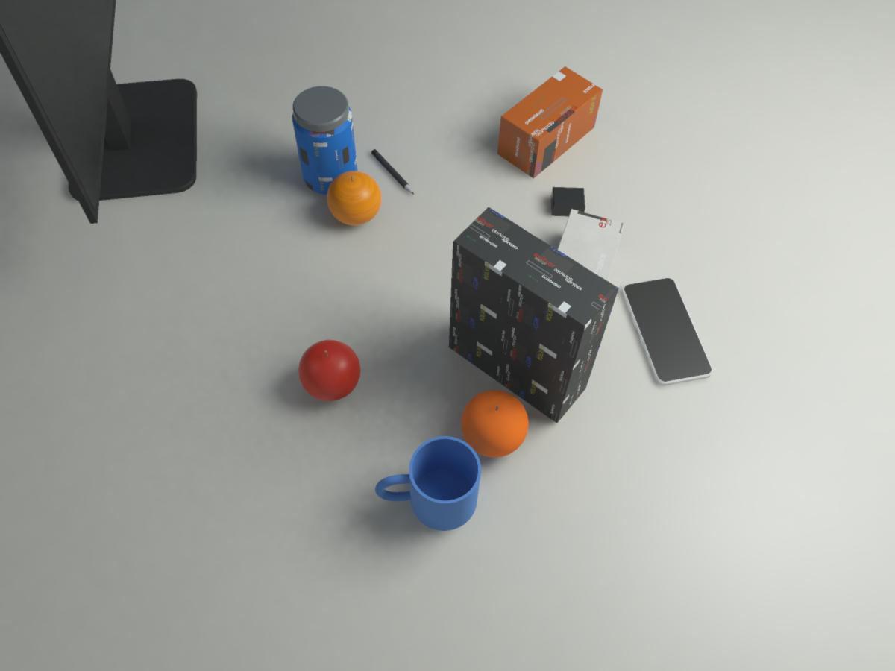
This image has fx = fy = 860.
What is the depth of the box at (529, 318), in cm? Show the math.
Physical span ≈ 18.2 cm
Edge pixels: (452, 271), (594, 359)
Span in the image = √((594 - 452)² + (359 - 271)²) = 167 px
Depth = focal length × physical span / span in the image = 860 × 18.2 / 167 = 93.7 cm
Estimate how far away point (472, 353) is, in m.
1.015
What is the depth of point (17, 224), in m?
1.134
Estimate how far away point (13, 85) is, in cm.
127.2
